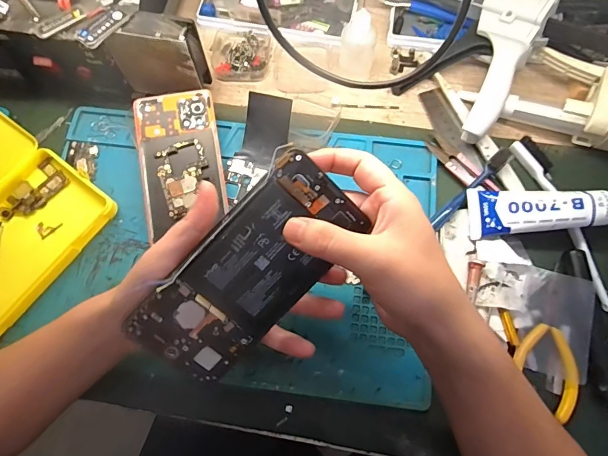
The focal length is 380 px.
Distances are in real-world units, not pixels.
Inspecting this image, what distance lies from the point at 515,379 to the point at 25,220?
43.3cm

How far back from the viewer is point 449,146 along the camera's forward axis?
1.254 feet

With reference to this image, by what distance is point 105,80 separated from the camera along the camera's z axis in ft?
1.273

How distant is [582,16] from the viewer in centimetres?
42.9

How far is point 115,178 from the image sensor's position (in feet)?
1.263

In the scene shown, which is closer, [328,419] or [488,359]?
[488,359]

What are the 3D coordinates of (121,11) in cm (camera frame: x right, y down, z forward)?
(-16.0, -19.0, 33.4)

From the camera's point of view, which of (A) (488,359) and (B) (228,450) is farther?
(B) (228,450)

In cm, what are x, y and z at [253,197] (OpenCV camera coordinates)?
(-3.2, -1.9, 24.0)

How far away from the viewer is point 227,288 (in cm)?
24.9

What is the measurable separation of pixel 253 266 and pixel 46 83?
322 millimetres

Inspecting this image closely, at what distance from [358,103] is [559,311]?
274mm

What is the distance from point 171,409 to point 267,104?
28.4 centimetres

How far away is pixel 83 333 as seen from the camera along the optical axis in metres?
0.271

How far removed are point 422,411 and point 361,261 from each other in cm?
17.3

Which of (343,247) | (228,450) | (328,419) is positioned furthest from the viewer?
(228,450)

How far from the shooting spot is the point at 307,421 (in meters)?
0.312

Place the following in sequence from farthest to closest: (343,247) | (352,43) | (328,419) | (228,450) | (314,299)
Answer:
(228,450) → (352,43) → (328,419) → (314,299) → (343,247)

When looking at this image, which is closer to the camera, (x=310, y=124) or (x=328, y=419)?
(x=328, y=419)

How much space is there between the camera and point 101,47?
1.130 feet

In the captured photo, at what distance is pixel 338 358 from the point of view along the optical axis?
325 mm

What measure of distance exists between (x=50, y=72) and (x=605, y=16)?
1.944 feet

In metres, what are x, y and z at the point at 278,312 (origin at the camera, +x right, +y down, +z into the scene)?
(-0.018, 0.058, 0.262)
